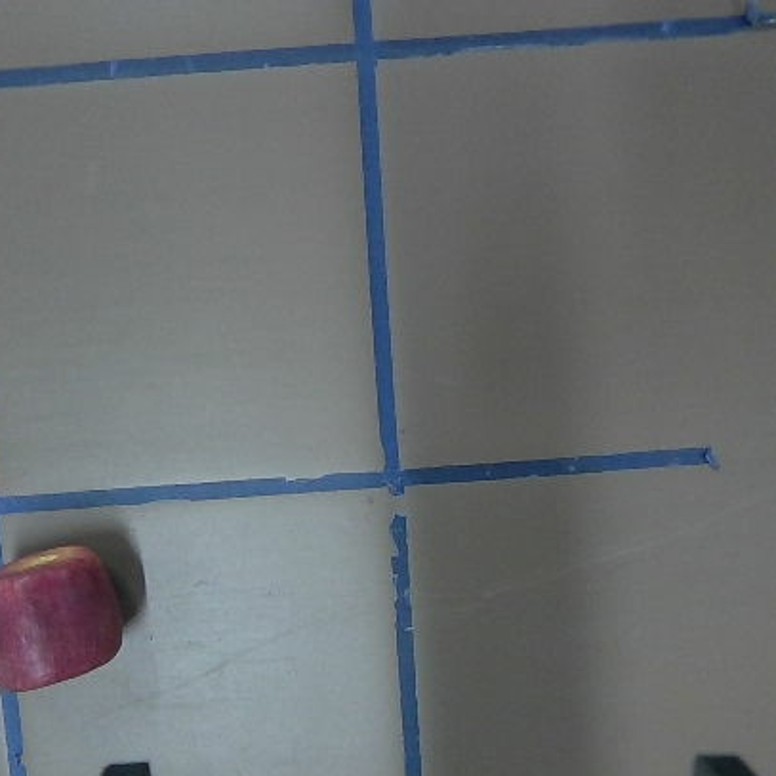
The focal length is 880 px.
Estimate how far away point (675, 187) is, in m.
0.493
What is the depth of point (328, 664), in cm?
52.9
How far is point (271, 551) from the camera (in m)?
0.521
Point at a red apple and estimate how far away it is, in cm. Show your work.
Location: (48, 614)
Opposite edges: (27, 558), (67, 677)
Apparent size = √((67 − 27)² + (677 − 558)²) = 126 px
Actual size ≈ 6.7 cm
Depth = focal length × actual size ÷ apparent size = 880 × 6.7 ÷ 126 = 46.8 cm
